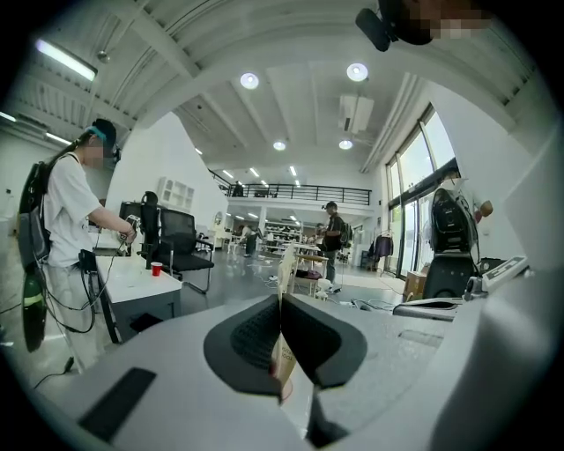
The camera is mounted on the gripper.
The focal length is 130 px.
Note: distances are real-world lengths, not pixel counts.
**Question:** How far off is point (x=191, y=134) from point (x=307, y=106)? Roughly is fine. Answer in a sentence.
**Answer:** The direct distance between point (x=307, y=106) and point (x=191, y=134) works out to 5.5 m.

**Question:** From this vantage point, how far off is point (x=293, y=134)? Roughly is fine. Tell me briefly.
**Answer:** In camera coordinates, point (x=293, y=134) has a depth of 5.3 m.

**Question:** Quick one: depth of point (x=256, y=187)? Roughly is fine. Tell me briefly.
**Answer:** From the lens, point (x=256, y=187) is about 6.5 m away.

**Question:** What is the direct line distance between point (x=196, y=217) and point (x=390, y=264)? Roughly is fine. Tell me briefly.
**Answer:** The estimated distance from point (x=390, y=264) to point (x=196, y=217) is 6.6 m.

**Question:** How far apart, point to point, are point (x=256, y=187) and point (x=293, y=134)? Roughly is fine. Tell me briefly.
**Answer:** The Euclidean distance from point (x=256, y=187) to point (x=293, y=134) measures 3.1 m.

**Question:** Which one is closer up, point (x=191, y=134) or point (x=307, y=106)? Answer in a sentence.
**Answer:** Of the two, point (x=191, y=134) and point (x=307, y=106), the one nearest the camera is point (x=307, y=106).

